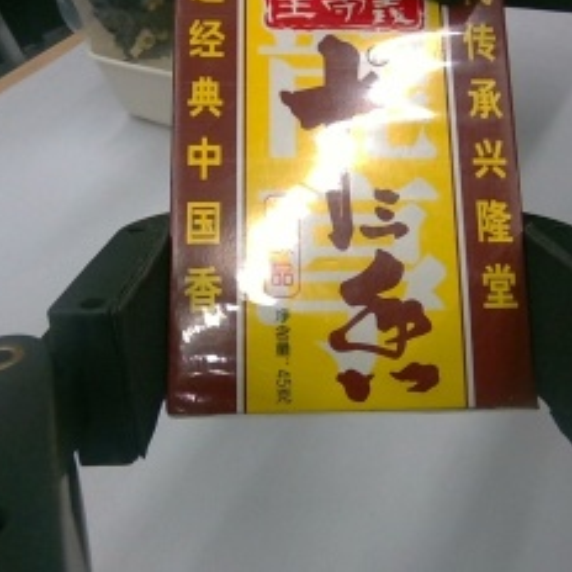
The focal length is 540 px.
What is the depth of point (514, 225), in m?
0.081
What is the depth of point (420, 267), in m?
0.079
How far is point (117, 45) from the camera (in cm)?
33.7
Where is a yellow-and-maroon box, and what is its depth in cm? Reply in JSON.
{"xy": [348, 284], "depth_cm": 7.8}
